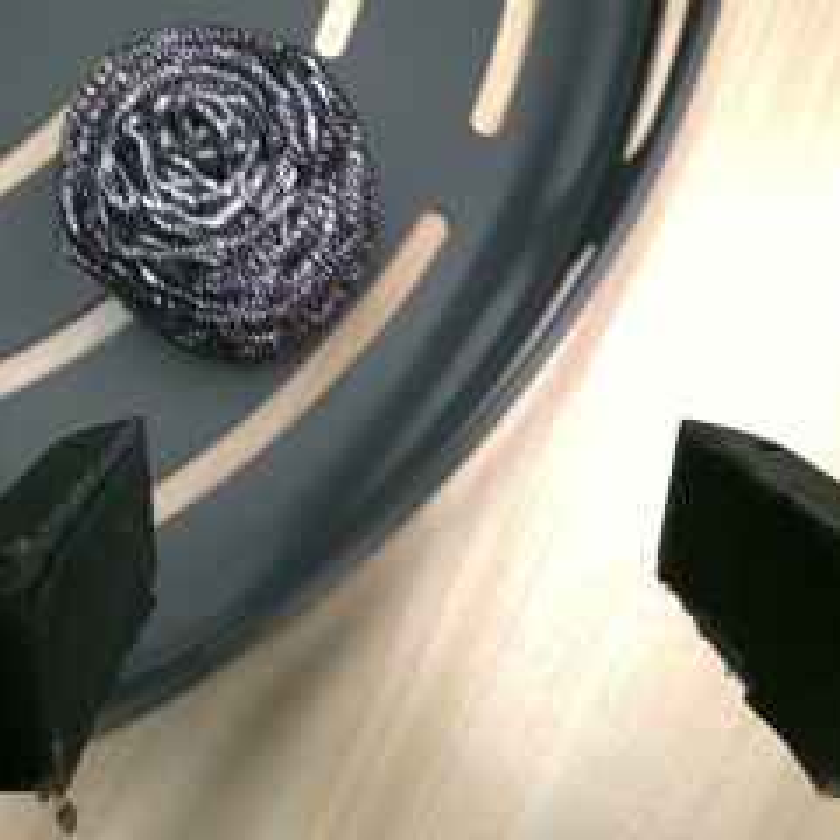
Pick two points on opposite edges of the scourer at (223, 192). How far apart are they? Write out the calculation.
True span ≈ 5.7 cm
Edge pixels: (61, 173), (377, 210)
Span in the image = √((377 − 61)² + (210 − 173)²) = 318 px
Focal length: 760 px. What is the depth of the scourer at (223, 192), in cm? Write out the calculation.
Distance = focal length × true span / span in the image = 760 × 5.7 / 318 = 13.6 cm
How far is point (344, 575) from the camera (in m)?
0.153
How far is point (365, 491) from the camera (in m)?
0.165
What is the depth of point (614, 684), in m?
0.166
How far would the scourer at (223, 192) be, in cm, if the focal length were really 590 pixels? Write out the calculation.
Distance = focal length × true span / span in the image = 590 × 5.7 / 318 = 10.6 cm
